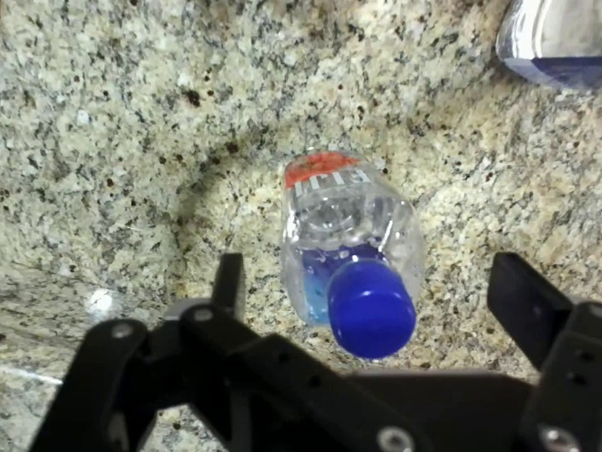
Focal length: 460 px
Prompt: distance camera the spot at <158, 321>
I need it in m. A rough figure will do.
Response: 0.33 meters

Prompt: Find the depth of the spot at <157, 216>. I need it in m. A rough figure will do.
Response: 0.33 meters

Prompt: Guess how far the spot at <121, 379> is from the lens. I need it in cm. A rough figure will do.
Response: 9 centimeters

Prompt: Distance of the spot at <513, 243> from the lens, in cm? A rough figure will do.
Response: 35 centimeters

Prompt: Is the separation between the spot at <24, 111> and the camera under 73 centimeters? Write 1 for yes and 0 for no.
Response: 1

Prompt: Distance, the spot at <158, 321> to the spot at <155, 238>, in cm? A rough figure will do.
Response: 6 centimeters

